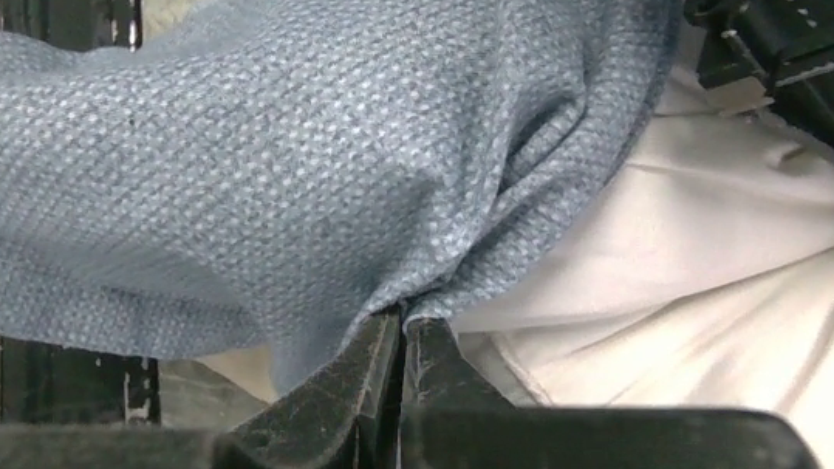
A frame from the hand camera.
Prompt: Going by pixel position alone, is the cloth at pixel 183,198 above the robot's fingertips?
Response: yes

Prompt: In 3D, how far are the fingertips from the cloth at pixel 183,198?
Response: 0.054 meters

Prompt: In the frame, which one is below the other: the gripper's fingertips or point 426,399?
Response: point 426,399

